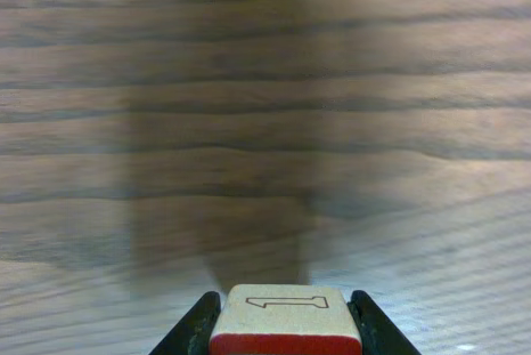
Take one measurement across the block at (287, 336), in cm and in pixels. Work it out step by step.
True size ≈ 2.8 cm
Endpoints: (212, 336), (359, 336)
Size in pixels = 359 − 212 = 147 px
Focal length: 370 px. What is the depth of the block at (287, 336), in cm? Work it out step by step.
Depth = focal length × true size ÷ size in pixels = 370 × 2.8 ÷ 147 = 7.0 cm
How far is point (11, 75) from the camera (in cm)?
11.1
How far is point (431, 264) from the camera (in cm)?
12.7
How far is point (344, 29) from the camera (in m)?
0.119
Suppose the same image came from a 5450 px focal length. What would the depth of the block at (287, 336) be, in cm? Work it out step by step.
Depth = focal length × true size ÷ size in pixels = 5450 × 2.8 ÷ 147 = 103.8 cm
